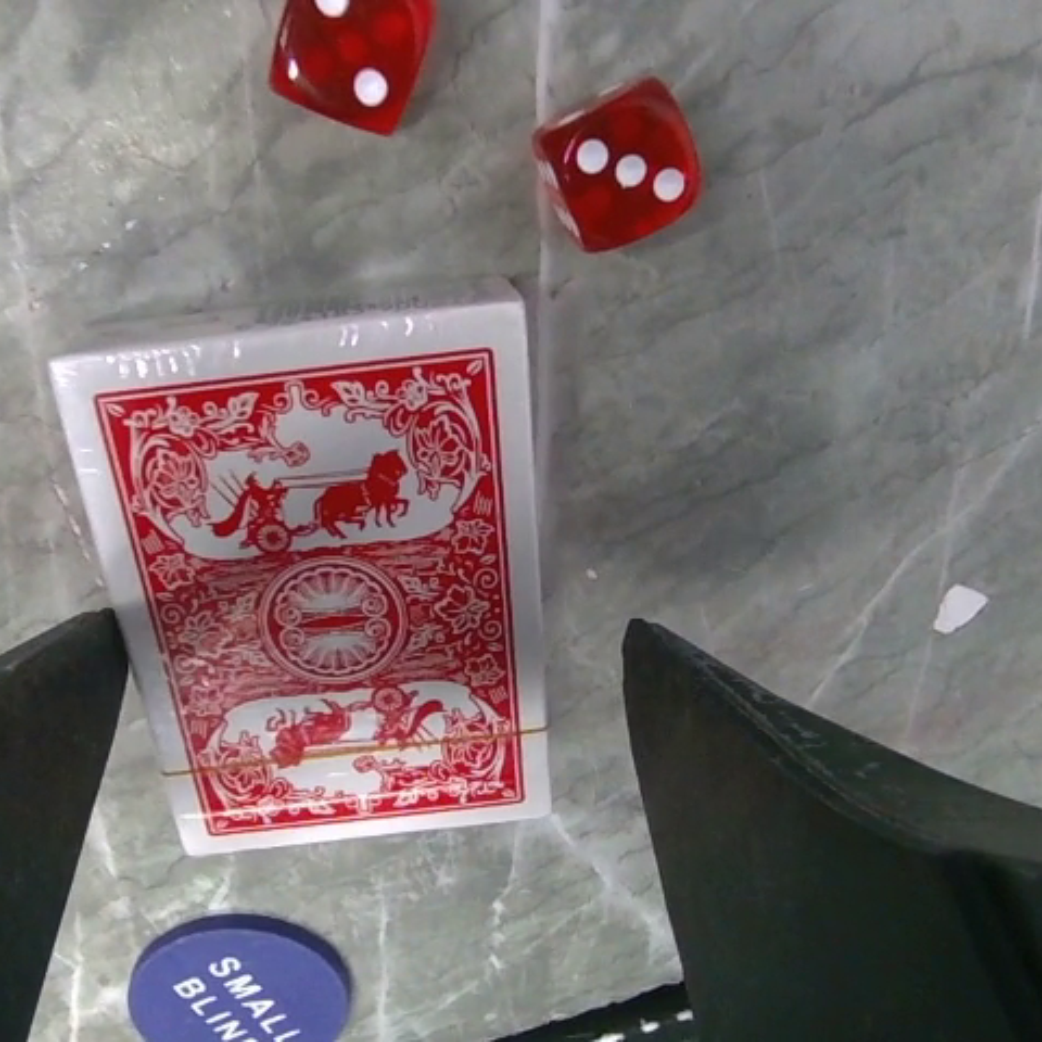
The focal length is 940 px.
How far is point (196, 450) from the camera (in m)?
0.132
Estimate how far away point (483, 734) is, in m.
0.155
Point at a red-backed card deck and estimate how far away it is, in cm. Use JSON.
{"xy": [298, 439], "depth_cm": 13.1}
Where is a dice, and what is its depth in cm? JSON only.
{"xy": [617, 150], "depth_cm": 11.9}
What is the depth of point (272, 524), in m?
0.137
